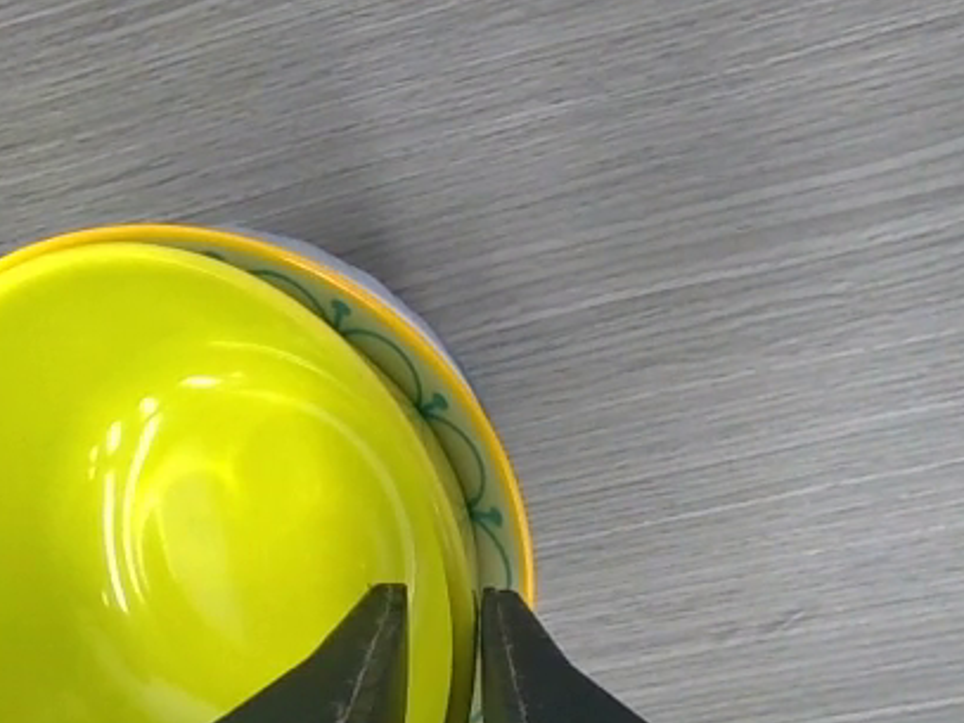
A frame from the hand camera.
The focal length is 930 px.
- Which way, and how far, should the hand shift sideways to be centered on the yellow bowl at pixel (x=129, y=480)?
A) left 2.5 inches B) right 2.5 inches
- A
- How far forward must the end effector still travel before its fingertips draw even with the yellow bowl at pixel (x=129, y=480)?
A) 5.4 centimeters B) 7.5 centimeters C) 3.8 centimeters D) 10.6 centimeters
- C
